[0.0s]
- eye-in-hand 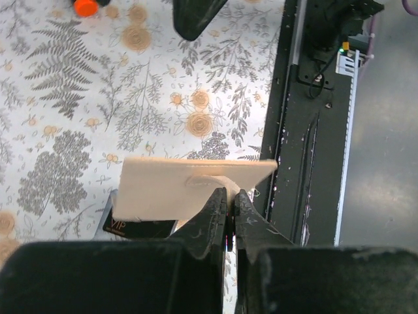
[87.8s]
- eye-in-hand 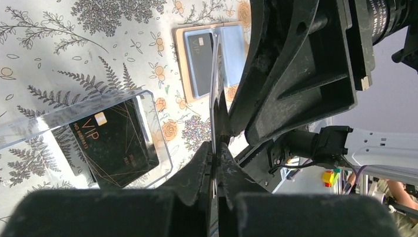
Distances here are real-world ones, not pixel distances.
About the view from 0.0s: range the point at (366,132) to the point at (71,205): 50.5 cm
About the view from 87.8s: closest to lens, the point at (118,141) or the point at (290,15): The point at (290,15)
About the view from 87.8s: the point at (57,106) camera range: 24.8 cm
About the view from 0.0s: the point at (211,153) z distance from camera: 45.8 cm
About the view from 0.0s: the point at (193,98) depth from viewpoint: 46.5 cm
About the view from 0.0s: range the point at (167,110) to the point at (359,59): 37.1 cm
